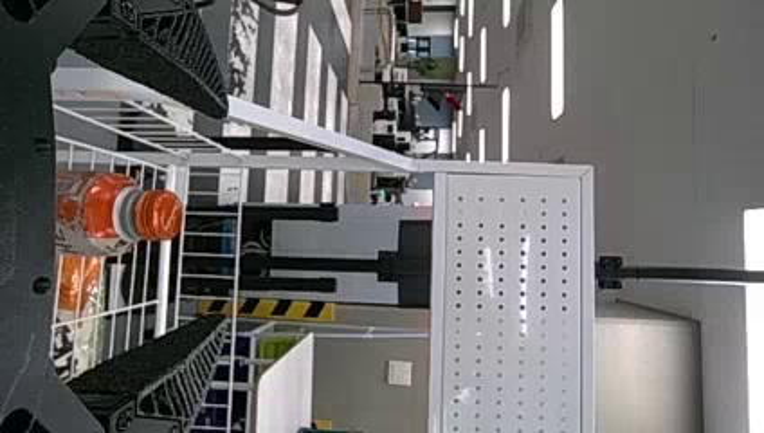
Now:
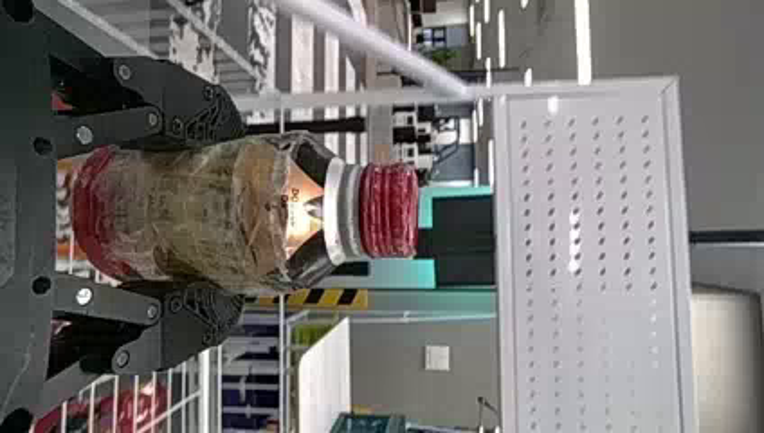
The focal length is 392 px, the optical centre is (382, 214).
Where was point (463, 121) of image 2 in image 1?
[443, 132]
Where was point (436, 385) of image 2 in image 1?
[399, 399]
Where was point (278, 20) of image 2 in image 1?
[260, 28]
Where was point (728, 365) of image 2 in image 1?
[670, 387]
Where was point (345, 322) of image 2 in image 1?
[309, 336]
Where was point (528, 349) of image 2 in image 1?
[453, 402]
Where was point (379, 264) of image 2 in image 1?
[344, 282]
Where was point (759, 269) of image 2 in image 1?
[701, 298]
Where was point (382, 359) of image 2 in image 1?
[346, 373]
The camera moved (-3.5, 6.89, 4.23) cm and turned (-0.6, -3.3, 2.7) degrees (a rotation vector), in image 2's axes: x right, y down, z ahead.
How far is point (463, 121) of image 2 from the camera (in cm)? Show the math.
Same point in image 1: (443, 132)
Lens distortion: small
With the camera's turn undone = (443, 132) rotated by (0.6, 3.3, -2.7) degrees = (462, 123)
Disparity in y = 123 - 121 = 2 px, too small to triangulate
Depth by eye ≈ 979.8 cm
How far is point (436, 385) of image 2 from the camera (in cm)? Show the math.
Same point in image 1: (399, 399)
Lens distortion: small
With the camera's turn undone = (399, 399) rotated by (0.6, 3.3, -2.7) degrees = (430, 393)
Disparity in y = 393 - 385 = 8 px, too small to triangulate
Depth by eye ≈ 205.5 cm
